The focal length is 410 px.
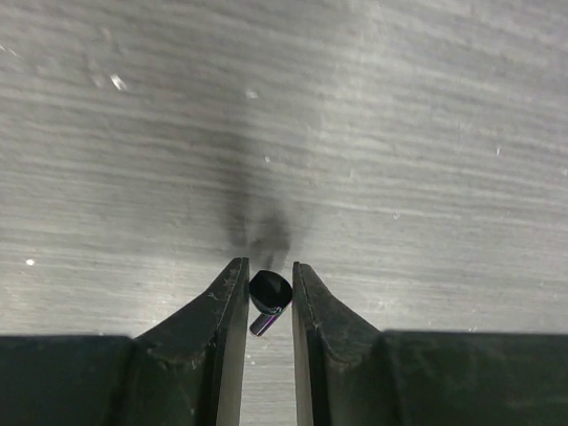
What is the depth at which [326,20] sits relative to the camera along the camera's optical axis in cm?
11.0

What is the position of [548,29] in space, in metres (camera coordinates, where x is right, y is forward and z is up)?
(0.079, 0.124, 0.055)

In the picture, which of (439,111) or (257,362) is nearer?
(439,111)

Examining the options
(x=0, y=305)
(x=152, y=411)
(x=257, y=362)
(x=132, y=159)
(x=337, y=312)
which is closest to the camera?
(x=152, y=411)

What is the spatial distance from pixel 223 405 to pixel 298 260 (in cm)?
8.4

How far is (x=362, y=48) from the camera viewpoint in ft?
0.382

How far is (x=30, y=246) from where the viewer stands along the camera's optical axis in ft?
0.437

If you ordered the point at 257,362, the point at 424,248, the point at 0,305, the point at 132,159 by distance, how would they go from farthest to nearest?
the point at 257,362 > the point at 424,248 > the point at 0,305 > the point at 132,159

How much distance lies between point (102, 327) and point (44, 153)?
0.260ft

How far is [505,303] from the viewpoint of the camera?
0.211 m

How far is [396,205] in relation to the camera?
0.155m

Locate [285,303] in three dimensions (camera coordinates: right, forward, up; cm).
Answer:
(0.0, 15.4, -3.4)

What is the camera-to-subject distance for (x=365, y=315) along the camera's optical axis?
0.193 meters

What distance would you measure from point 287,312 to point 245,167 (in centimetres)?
7.7

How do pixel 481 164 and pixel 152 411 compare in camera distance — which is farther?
pixel 481 164

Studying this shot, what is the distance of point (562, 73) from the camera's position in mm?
135

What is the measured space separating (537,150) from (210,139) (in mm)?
119

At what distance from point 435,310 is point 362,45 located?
0.454 ft

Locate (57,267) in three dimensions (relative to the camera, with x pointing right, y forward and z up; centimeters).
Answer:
(-7.9, 14.0, -1.9)

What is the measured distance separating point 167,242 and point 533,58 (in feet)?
0.437

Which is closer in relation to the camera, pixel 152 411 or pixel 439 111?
pixel 152 411

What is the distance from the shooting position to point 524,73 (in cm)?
13.2

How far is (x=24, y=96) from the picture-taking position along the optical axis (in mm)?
105
